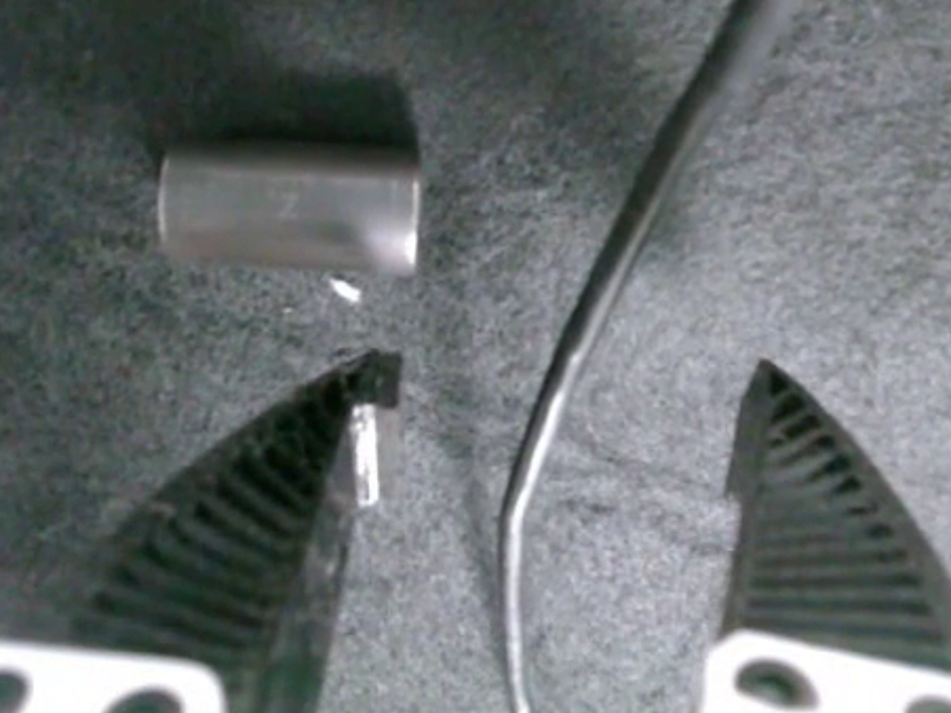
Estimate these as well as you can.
Operator: How wide is the dark cylindrical sleeve near [287, 212] from the gripper's point of view? No need to be exact.
Robot: A grasp on the dark cylindrical sleeve near [287, 212] requires a jaw opening of about 2 cm.
Operator: Need the dark cylindrical sleeve near [287, 212]'s length. No need to be exact.
Robot: At full length, the dark cylindrical sleeve near [287, 212] measures close to 4 cm.
